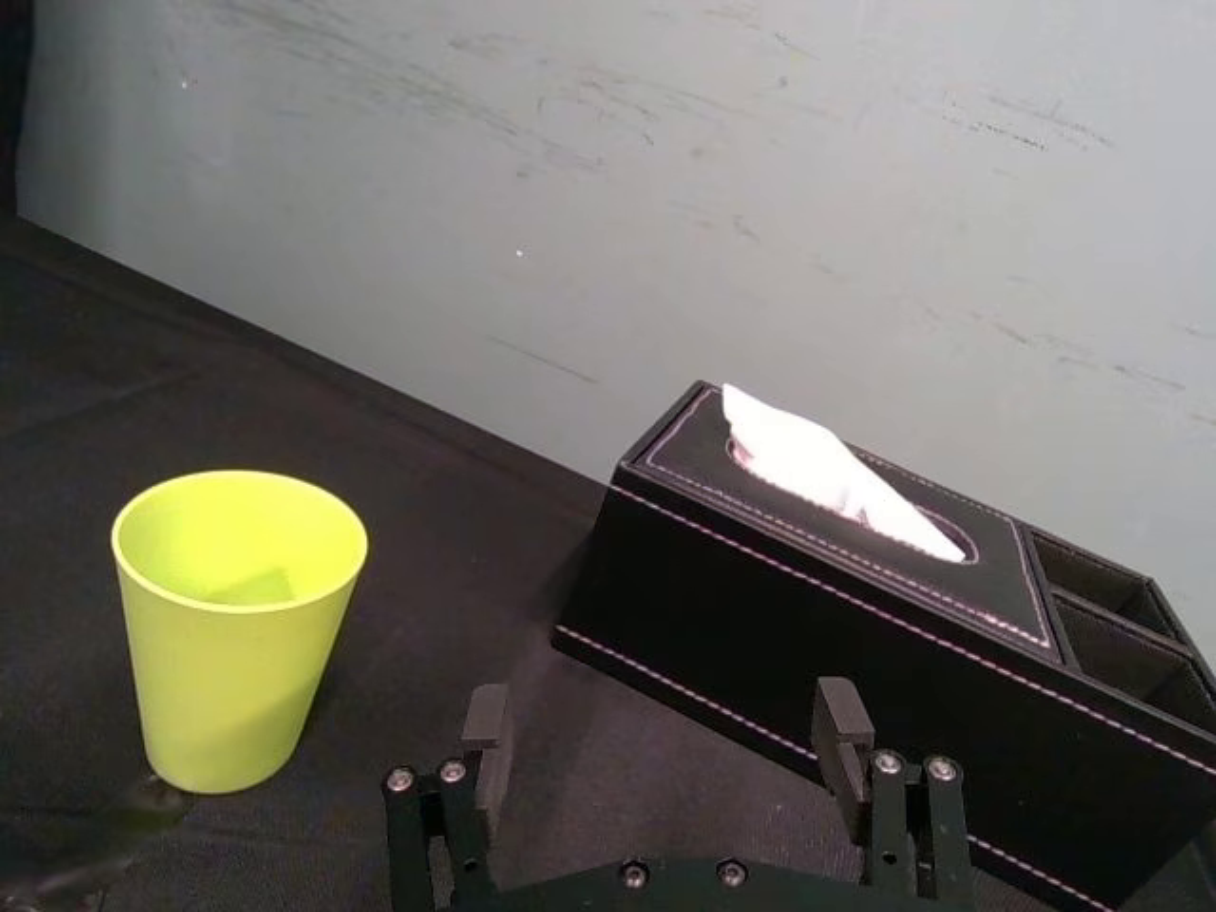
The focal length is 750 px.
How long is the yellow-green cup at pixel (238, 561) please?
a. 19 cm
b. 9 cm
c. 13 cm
b

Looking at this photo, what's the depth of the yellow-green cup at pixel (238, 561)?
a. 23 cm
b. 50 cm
a

